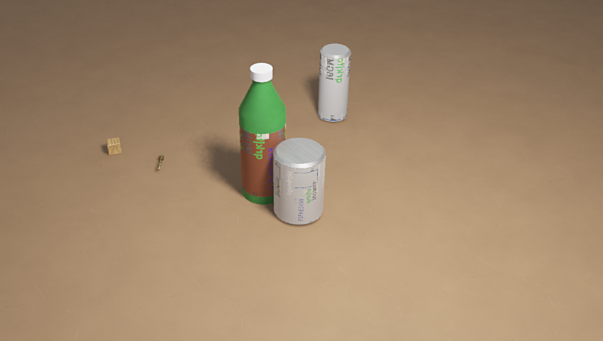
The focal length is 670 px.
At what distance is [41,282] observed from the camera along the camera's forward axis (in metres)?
0.878

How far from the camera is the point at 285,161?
3.017 feet

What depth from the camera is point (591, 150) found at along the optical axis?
1152 millimetres

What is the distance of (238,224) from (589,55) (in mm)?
922

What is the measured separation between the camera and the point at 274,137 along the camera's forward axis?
37.43 inches

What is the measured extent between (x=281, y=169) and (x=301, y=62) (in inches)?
20.74

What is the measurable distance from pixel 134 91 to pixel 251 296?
587mm

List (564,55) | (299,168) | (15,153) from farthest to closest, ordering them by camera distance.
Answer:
(564,55) > (15,153) > (299,168)

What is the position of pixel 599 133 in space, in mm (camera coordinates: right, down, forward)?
(532, -65, 1195)

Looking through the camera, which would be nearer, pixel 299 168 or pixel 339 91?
pixel 299 168

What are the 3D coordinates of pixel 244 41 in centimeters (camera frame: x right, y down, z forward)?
(-12.6, -28.5, 147.7)

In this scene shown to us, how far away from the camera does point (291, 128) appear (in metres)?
1.193

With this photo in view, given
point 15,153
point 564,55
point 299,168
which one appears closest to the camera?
point 299,168

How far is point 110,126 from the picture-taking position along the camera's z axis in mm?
1186

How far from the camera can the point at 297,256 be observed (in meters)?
0.927

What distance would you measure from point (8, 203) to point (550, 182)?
844 millimetres

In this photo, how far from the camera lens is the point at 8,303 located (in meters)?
0.847

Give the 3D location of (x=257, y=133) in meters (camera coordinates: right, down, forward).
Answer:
(-0.062, -0.052, 0.942)

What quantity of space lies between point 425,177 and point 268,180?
265 millimetres

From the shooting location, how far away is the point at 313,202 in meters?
0.958

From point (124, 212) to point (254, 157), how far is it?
0.215 m
